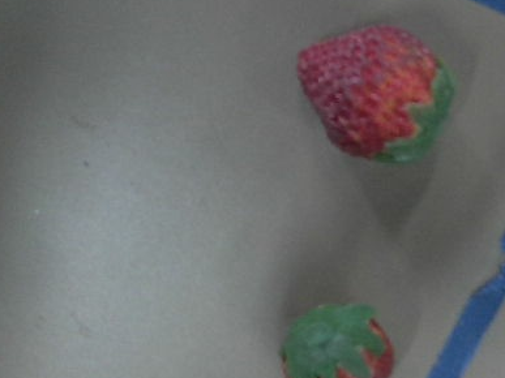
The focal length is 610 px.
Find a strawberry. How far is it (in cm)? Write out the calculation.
Position in the image: (337, 349)
Endpoints: (283, 364), (393, 364)
Apparent span = 393 − 283 = 110 px
Real span ≈ 3.1 cm
Distance from the camera = focal length × real span ÷ apparent span = 610 × 3.1 ÷ 110 = 17.2 cm
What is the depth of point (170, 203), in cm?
17.3
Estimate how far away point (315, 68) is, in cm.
14.6
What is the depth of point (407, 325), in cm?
18.3
